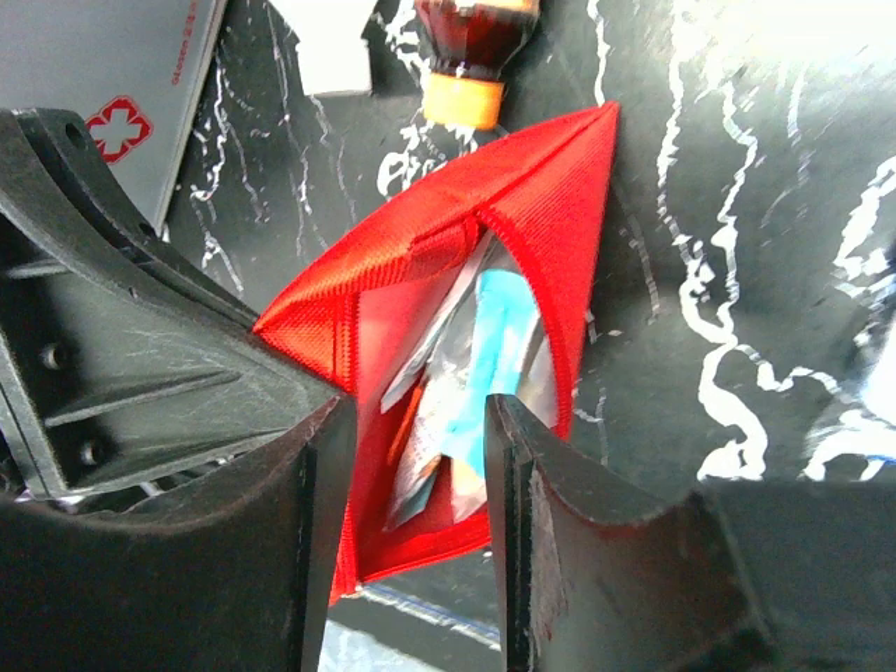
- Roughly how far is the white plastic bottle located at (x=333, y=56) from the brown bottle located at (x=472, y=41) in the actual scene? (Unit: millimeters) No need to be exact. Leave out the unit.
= 66
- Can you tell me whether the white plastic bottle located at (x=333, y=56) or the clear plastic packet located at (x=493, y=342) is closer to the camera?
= clear plastic packet
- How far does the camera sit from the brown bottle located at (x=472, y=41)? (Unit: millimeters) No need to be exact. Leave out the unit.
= 187
